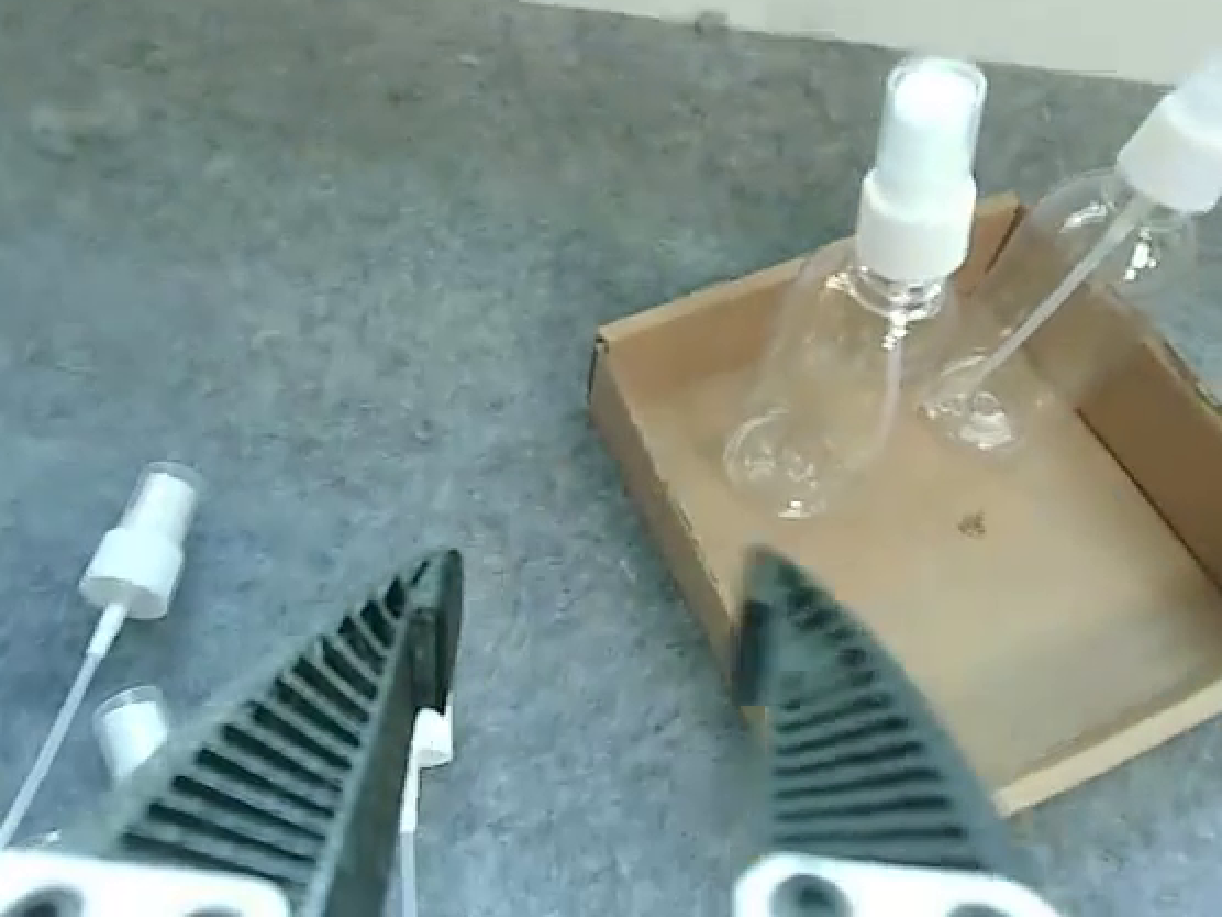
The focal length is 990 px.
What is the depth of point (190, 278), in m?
0.341
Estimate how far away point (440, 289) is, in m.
0.341
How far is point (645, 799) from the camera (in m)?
0.256
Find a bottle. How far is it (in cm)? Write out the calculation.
Position in the image: (867, 317)
Opposite edges: (811, 259), (956, 327)
Size in the image = sqrt((956 - 811)**2 + (327 - 259)**2) = 160 px
Actual size ~ 3.7 cm
Depth = focal length * actual size / size in the image = 990 * 3.7 / 160 = 22.9 cm
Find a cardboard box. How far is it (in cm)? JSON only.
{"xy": [1038, 586], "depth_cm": 29.0}
